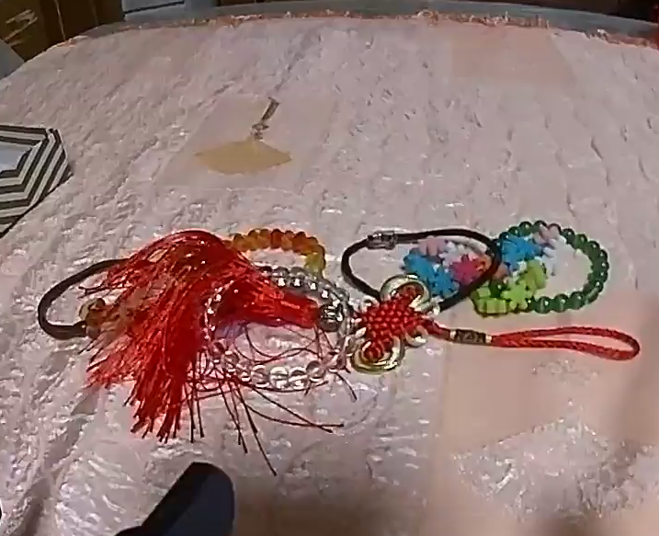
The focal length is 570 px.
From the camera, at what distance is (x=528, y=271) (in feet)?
0.807

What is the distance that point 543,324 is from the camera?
0.223 metres

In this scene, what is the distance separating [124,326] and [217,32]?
0.471 metres

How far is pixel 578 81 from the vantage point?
0.417 metres

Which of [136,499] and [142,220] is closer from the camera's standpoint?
[136,499]

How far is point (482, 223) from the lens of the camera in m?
0.281

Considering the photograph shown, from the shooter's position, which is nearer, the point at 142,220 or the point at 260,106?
the point at 142,220

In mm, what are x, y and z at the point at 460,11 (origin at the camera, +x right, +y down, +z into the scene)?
(138, -299, 592)

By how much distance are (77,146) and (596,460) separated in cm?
42.8

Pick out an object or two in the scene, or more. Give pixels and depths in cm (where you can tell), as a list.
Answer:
- clear bead bracelet (292, 374)
- multicolour bracelet (446, 268)
- pink tablecloth (580, 159): 32.2 cm

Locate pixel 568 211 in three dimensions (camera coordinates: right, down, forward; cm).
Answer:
(12.7, -3.2, 28.2)

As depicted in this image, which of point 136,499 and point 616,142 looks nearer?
point 136,499

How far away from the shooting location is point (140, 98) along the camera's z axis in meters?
0.482

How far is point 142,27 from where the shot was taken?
70.1 cm

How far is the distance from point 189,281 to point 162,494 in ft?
0.308

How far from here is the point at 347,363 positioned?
0.728 ft

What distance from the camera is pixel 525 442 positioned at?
182 millimetres

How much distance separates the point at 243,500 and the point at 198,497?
0.095 meters
